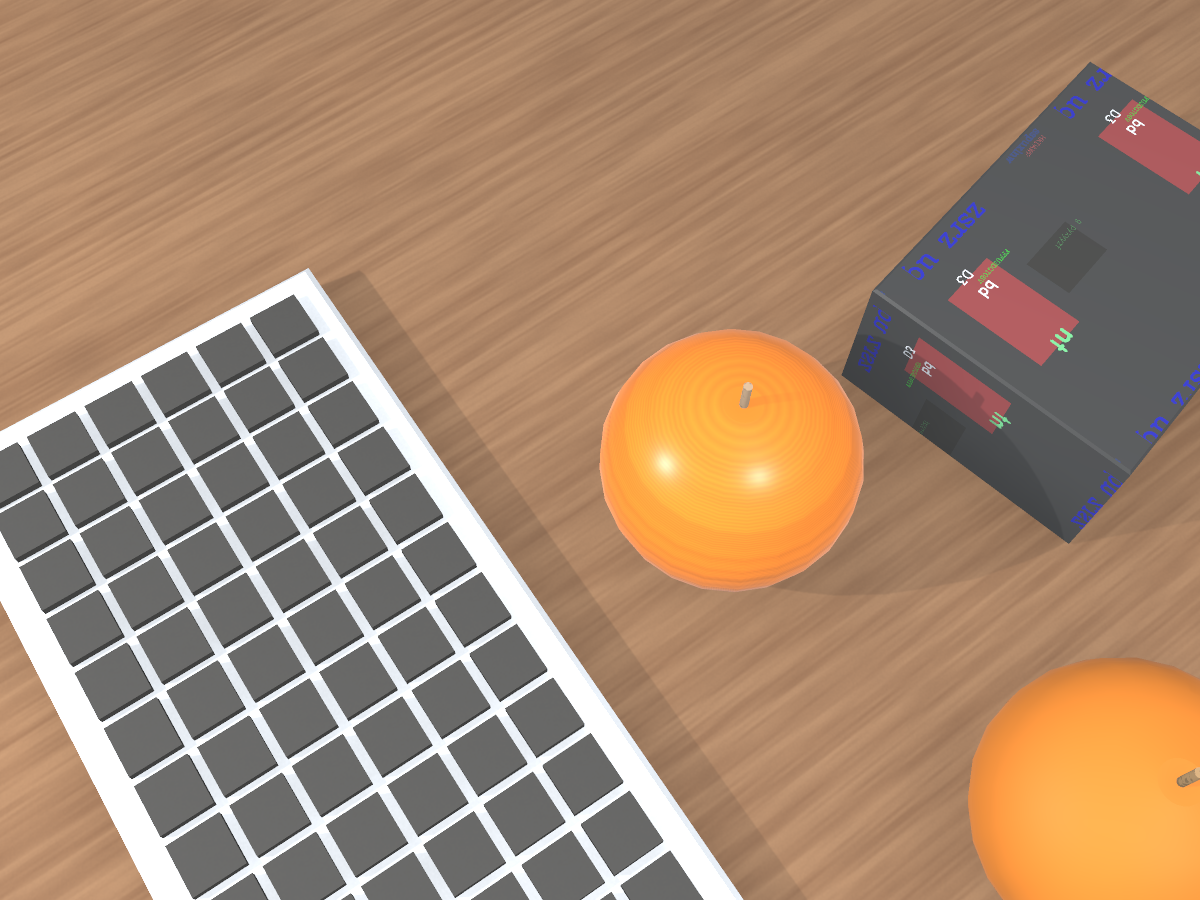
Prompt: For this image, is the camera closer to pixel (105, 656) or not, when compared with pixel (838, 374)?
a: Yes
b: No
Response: a: Yes

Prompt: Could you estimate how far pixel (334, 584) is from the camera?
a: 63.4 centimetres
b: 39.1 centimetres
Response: b: 39.1 centimetres

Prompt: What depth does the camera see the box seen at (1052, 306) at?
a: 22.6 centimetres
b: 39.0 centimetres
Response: b: 39.0 centimetres

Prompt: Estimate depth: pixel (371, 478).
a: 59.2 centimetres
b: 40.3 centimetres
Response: b: 40.3 centimetres

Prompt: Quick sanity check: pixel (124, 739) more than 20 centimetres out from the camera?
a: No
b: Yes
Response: b: Yes

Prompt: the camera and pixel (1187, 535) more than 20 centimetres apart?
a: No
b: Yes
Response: b: Yes

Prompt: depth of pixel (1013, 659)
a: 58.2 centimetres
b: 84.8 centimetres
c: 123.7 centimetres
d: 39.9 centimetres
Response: d: 39.9 centimetres

